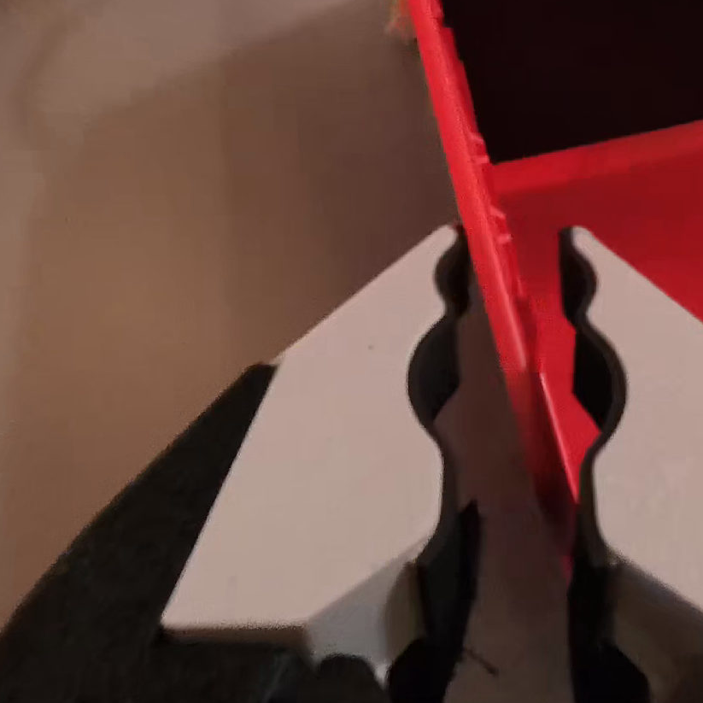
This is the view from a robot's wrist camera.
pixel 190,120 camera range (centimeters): 30
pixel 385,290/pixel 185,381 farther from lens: pixel 185,381
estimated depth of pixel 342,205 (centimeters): 26
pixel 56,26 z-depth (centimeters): 35
